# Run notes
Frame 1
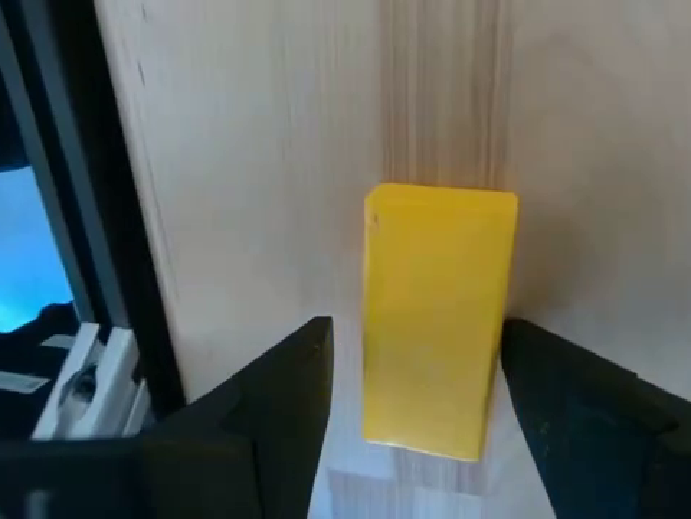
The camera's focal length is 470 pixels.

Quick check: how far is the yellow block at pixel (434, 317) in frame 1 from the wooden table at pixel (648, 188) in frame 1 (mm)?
49 millimeters.
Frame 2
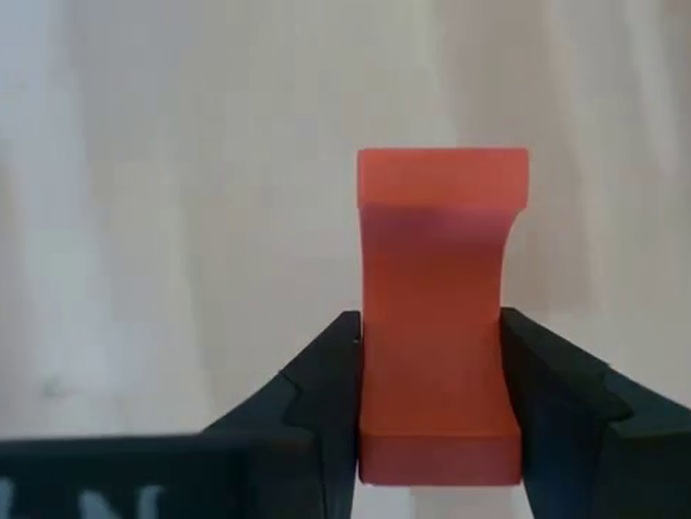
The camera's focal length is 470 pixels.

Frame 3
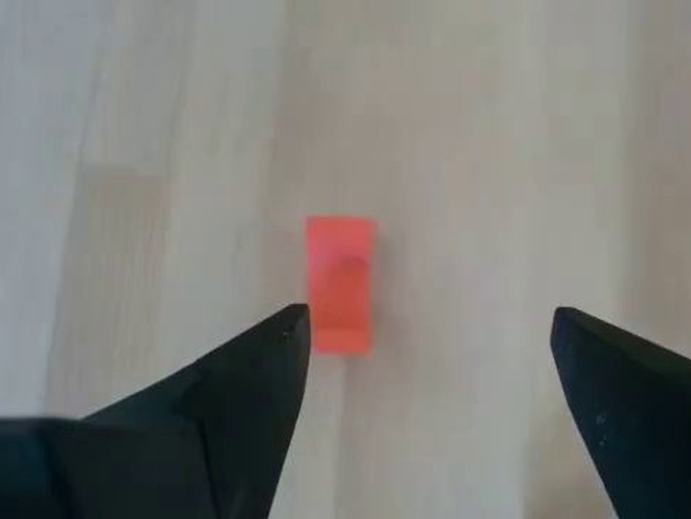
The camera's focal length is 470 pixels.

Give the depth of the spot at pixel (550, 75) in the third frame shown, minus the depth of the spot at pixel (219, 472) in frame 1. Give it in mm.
197 millimeters.
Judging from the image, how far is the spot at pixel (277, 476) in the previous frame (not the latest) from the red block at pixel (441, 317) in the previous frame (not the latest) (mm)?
55 millimeters.
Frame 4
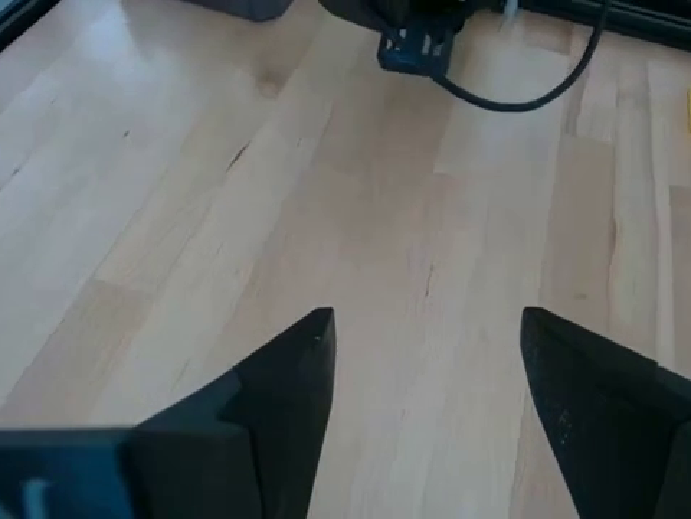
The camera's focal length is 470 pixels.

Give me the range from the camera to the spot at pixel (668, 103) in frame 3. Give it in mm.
245 millimeters.
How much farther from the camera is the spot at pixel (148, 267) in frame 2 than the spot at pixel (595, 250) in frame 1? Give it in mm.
155 millimeters.
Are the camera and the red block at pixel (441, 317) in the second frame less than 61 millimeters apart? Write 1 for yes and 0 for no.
0
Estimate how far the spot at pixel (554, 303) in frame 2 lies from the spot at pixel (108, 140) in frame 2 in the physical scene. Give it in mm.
238 millimeters.
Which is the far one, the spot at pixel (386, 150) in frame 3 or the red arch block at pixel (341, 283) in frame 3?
The spot at pixel (386, 150) in frame 3.
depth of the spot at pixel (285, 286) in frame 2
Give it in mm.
229 millimeters.
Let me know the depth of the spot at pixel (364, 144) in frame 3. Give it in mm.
243 millimeters.
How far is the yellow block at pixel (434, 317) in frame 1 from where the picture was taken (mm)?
93 millimeters.
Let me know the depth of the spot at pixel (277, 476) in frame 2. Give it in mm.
48 millimeters.
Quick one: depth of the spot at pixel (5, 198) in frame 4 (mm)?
342 millimeters.
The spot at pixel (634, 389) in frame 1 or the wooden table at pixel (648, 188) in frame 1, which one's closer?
The spot at pixel (634, 389) in frame 1.
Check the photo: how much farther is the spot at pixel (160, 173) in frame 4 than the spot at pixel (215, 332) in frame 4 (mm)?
60 millimeters.
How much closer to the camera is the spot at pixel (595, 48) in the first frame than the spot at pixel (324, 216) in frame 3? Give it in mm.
158 millimeters.
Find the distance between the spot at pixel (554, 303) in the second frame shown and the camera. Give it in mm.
197 millimeters.
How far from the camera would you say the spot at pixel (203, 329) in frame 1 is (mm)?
146 millimeters.
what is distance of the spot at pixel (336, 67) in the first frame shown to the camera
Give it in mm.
101 millimeters.
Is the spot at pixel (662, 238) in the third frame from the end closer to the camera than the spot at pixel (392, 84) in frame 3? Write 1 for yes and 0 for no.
1
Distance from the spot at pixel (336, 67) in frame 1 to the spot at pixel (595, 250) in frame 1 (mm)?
68 millimeters.
